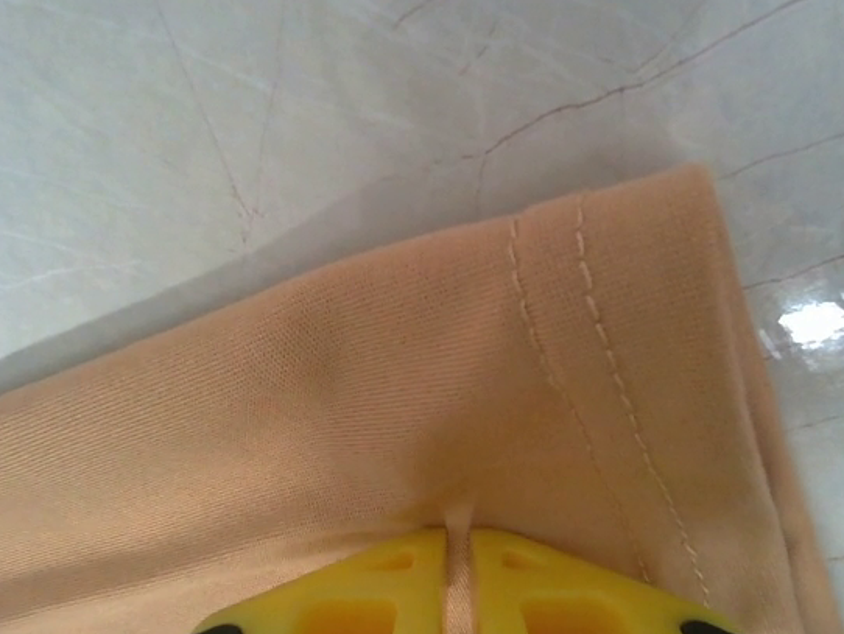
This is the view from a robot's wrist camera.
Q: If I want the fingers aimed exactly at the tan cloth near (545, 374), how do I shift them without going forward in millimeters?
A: right 10, then up 35
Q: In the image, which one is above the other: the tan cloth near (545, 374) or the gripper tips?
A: the tan cloth near (545, 374)
